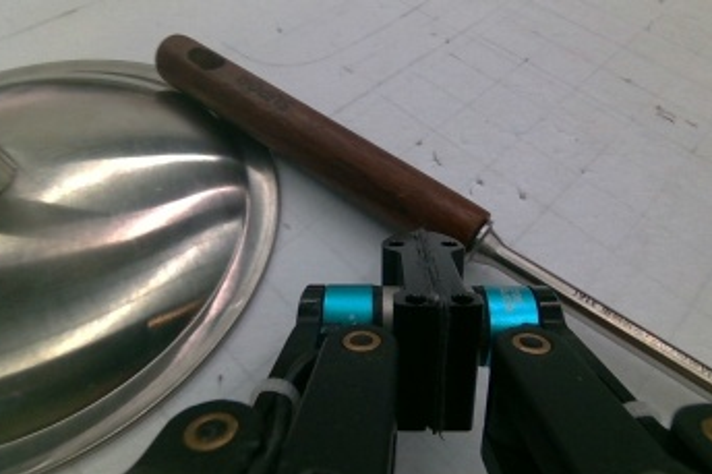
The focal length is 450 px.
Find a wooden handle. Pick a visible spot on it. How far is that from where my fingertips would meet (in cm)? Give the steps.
Where the fingertips would meet: at (413, 278), depth: about 11.4 cm
Wooden handle: at (394, 191), depth: about 12.5 cm
Ahead = object depth - fingertip depth = 12.5 - 11.4 = 1.1 cm
Right of the fingertips: about -0.4 cm
Down from the fingertips: about -2.3 cm
Distance = sqrt(ahead^2 + right^2 + down^2) = sqrt(1.1^2 + (-0.4)^2 + (-2.3)^2) = 2.6 cm
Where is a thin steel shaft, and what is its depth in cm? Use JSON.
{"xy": [491, 253], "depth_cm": 12.1}
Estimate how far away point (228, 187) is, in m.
0.135
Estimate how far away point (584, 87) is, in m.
0.173
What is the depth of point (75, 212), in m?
0.120
